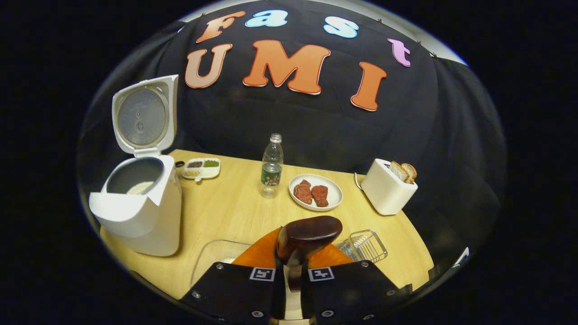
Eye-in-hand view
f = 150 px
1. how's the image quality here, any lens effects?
It's a fisheye view with a black border around the circular image, and the scene is lit well enough to make out the objects.
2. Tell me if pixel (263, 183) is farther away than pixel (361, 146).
No.
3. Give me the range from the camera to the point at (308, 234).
It's roughly 0.067 meters from the lens.
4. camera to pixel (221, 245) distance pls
It's about 0.266 meters away.
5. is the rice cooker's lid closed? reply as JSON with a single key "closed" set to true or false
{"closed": false}
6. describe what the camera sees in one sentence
A fisheye view over a gripper shows a light wooden table with an open white rice cooker, a clear bottle, a plate of reddish-brown food and a toaster with bread, in front of a black cloth with colourful letters.
